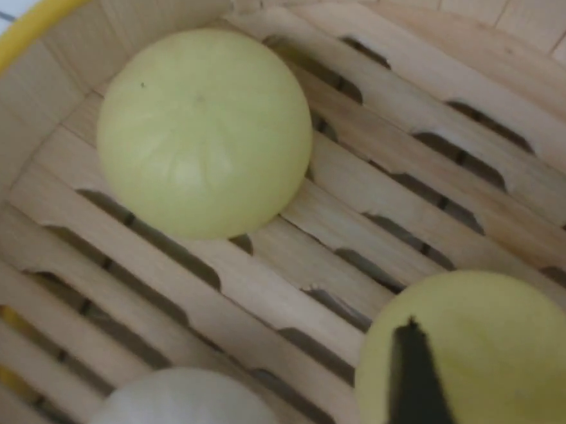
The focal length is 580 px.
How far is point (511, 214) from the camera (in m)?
0.168
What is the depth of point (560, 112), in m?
0.172
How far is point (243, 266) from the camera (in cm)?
17.3
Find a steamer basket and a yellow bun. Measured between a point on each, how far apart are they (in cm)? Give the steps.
Steamer basket: at (37, 300), depth ≈ 17.6 cm
Yellow bun: at (206, 131), depth ≈ 15.0 cm
Offset across the image ≈ 7.1 cm
Depth offset = 17.6 - 15.0 = 2.6 cm
Total distance = sqrt(offset across the image^2 + depth offset^2) = sqrt(7.1^2 + 2.6^2) = 7.6 cm
